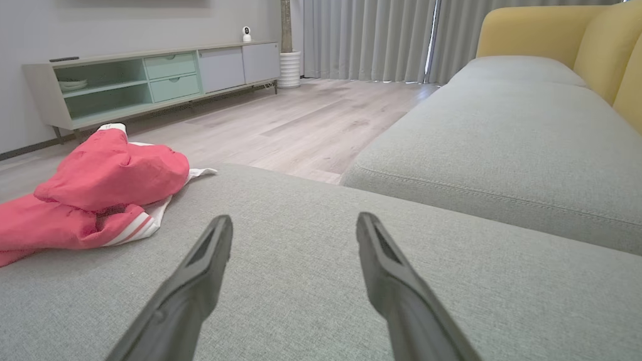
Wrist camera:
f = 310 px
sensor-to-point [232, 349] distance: 0.20 m.
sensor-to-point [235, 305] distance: 0.23 m.
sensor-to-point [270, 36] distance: 3.40 m.
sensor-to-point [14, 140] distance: 1.65 m.
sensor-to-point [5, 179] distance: 1.37 m.
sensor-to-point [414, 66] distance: 3.54 m.
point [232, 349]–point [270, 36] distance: 3.64 m.
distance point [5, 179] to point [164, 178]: 1.72 m.
